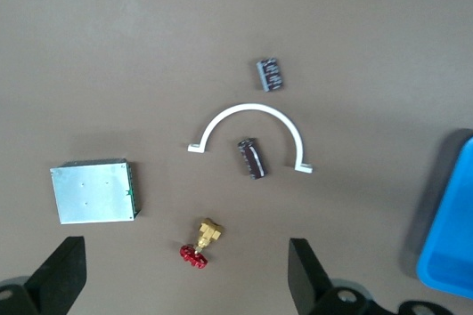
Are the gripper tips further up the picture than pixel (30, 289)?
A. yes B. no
A
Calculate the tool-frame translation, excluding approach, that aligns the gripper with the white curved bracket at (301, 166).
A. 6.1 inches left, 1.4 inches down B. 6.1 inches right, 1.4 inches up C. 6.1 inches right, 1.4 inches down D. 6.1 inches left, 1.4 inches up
C
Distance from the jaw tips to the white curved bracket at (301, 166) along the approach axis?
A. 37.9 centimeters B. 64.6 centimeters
A
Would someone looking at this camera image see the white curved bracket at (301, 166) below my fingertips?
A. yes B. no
B
